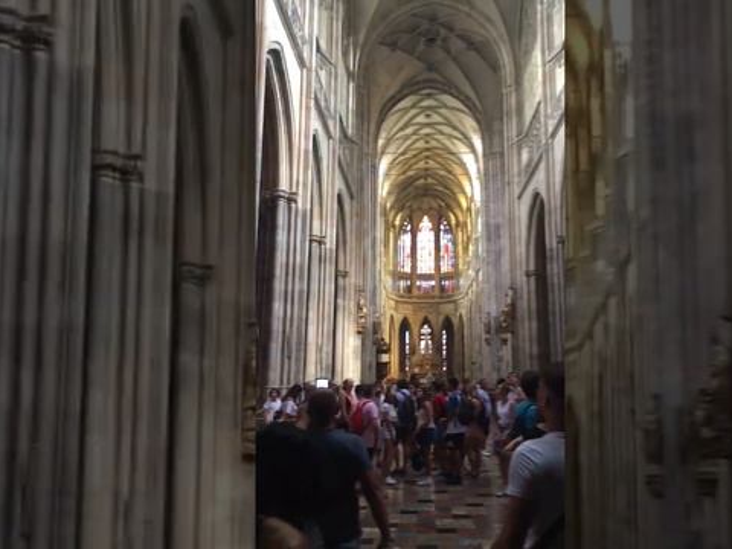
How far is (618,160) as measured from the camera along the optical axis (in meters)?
6.84

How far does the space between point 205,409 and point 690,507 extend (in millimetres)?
3368

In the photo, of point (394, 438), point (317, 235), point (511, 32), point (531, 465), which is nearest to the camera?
point (531, 465)

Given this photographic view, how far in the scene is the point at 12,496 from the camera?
14.1 feet

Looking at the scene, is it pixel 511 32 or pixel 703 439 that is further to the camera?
pixel 511 32

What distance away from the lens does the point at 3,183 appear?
4409 millimetres

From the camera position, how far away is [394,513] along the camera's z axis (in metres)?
12.8

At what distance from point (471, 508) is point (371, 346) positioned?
24996mm

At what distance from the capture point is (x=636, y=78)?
23.5 feet

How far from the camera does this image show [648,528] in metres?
6.50

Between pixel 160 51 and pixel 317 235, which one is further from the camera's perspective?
pixel 317 235

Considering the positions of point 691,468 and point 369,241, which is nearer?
point 691,468

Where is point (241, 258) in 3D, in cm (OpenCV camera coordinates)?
(-91, -12, 720)

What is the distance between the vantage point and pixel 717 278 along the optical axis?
22.4 feet

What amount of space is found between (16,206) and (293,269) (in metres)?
14.2

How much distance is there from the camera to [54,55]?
4613 mm

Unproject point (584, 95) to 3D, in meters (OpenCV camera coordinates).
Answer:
(1.62, -1.33, 7.19)

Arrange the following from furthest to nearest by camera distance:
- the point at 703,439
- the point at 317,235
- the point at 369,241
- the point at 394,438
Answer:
1. the point at 369,241
2. the point at 317,235
3. the point at 394,438
4. the point at 703,439

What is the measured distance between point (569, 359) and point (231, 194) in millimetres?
2705

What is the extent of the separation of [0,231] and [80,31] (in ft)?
3.66

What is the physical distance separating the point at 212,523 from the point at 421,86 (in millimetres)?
32916

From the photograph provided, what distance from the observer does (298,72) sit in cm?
1931

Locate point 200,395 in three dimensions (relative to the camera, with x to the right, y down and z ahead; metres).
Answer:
(-1.14, 0.83, 6.80)
